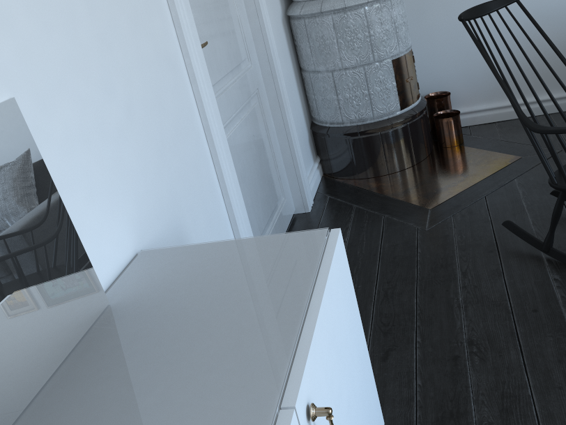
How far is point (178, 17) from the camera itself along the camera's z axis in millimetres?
2038

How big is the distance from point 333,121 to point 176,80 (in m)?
1.74

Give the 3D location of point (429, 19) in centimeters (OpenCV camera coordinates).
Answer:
(95, -125, 386)

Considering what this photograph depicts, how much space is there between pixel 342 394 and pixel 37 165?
796 millimetres

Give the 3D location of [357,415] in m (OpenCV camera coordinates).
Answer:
(0.17, 0.46, 1.45)

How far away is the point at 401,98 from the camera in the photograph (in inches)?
140

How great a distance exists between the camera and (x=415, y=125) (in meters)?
3.64

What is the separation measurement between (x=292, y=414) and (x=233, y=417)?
351 inches

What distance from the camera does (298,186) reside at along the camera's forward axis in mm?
3396

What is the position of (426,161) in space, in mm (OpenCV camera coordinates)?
(875, -310, 3710)

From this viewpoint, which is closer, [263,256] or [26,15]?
[26,15]

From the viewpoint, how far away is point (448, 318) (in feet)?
7.57

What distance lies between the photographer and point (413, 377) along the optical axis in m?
2.08

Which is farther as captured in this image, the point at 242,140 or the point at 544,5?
the point at 544,5

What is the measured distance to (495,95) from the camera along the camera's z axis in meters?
3.99

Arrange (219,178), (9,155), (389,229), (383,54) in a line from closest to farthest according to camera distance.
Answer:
1. (9,155)
2. (219,178)
3. (389,229)
4. (383,54)

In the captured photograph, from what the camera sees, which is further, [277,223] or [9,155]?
[277,223]

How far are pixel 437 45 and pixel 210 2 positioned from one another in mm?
1923

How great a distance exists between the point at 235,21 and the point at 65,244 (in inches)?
71.3

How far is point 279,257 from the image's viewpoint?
10.8 meters

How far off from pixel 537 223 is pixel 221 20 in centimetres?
168

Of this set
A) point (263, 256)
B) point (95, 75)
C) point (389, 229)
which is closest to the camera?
point (95, 75)

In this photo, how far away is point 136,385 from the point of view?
31.8 ft
